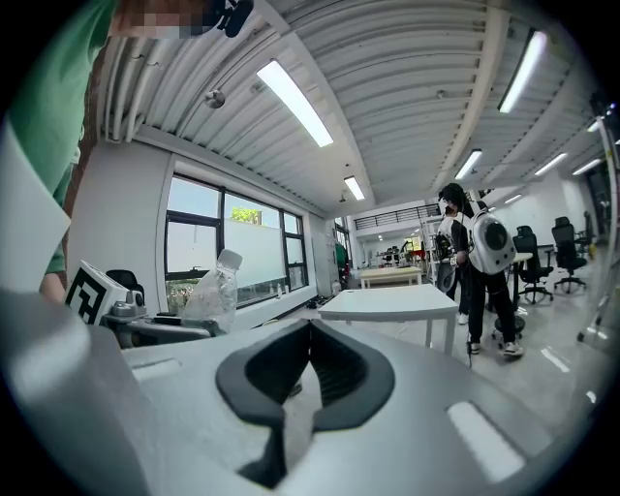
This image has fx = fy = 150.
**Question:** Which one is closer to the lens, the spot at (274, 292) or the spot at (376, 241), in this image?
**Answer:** The spot at (274, 292).

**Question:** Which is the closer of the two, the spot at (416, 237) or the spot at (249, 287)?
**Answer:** The spot at (249, 287).

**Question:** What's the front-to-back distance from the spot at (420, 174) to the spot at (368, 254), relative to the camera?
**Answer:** 3.16 meters.

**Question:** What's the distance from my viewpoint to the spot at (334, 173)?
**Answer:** 2.78 meters.

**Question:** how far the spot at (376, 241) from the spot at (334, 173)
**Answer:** 3.82 meters.

